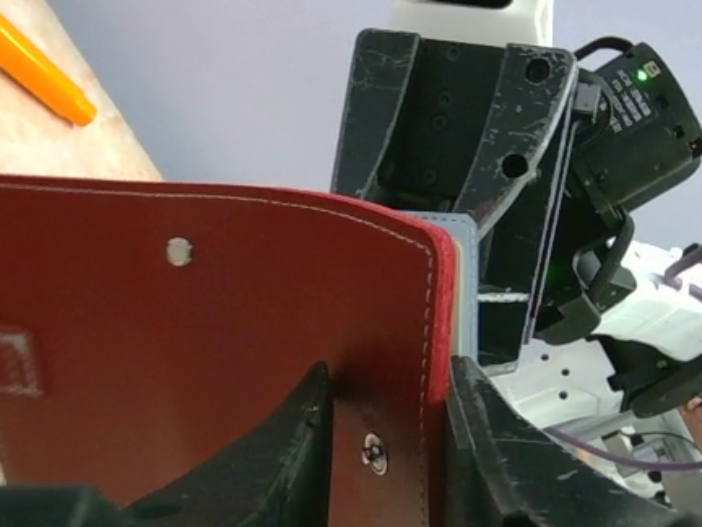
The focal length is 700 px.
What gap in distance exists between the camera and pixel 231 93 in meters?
0.816

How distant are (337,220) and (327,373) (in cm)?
3.0

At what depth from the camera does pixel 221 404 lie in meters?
0.160

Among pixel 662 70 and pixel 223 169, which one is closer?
pixel 662 70

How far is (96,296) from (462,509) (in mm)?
105

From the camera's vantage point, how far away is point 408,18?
0.250 meters

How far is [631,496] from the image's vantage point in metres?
0.084

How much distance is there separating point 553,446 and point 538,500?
2.2 centimetres

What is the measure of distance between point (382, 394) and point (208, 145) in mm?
746

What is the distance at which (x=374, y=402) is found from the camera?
0.444 feet

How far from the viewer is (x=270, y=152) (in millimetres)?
837

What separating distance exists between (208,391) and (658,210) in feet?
2.526

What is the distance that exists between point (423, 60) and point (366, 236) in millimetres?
126

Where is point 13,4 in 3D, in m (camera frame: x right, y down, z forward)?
(-0.318, -0.245, 0.685)

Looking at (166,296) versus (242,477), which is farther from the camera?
(166,296)

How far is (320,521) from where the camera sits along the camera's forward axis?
11.5cm

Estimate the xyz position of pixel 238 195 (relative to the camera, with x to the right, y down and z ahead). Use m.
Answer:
(-0.023, -0.014, 0.149)

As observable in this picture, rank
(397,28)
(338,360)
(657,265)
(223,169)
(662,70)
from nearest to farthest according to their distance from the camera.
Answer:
(338,360), (397,28), (662,70), (657,265), (223,169)

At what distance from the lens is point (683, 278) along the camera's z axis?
1.523 ft

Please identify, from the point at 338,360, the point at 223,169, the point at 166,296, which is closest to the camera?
the point at 338,360

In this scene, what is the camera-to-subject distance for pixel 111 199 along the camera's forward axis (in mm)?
163

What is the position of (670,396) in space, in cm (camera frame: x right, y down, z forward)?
(25.6, 10.6, 54.4)

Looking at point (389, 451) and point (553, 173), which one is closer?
point (389, 451)
